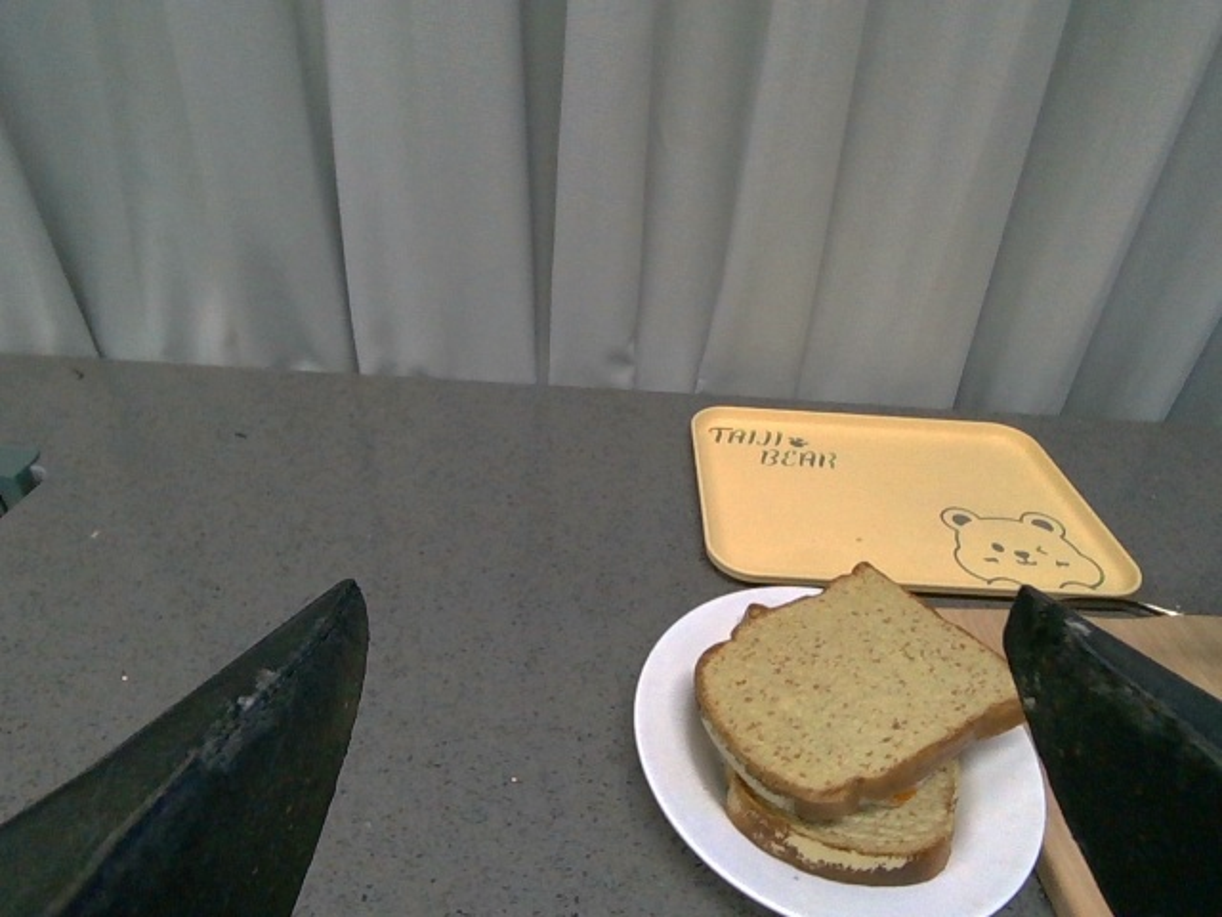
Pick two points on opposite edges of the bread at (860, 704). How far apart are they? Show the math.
True span ≈ 10.9 cm
Edge pixels: (798, 601), (910, 787)
Apparent span = √((910 - 798)² + (787 - 601)²) = 217 px
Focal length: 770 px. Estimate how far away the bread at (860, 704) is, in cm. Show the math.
Distance from the camera = focal length × true span / apparent span = 770 × 10.9 / 217 = 38.7 cm
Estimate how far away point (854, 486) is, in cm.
62.8
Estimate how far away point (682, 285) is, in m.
0.688
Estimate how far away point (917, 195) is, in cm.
63.8
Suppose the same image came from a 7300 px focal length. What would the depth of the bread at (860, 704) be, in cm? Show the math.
Distance from the camera = focal length × true span / apparent span = 7300 × 10.9 / 217 = 366.7 cm
